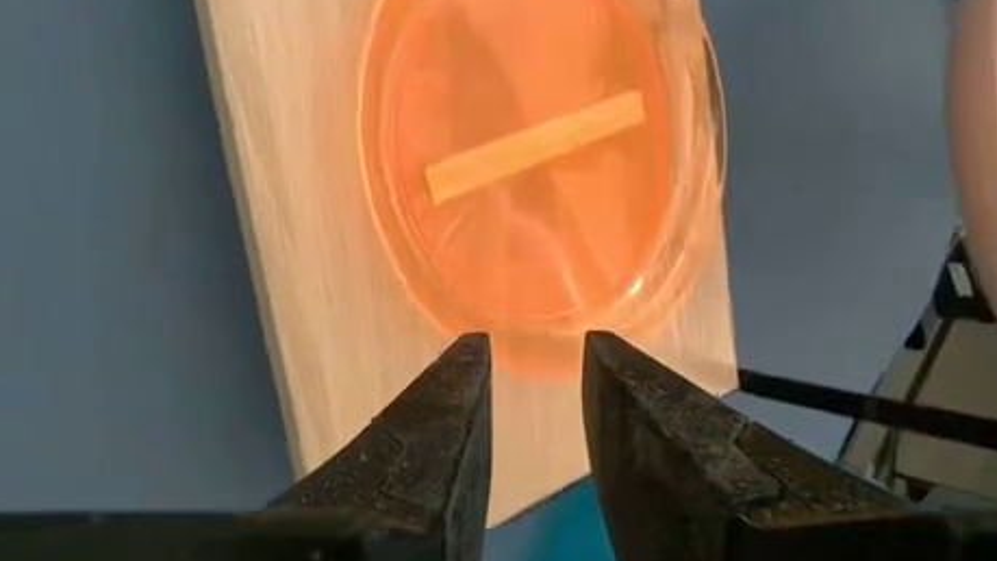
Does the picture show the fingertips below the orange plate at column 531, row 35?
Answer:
Yes
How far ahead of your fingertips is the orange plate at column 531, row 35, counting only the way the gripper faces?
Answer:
Approx. 5.8 in
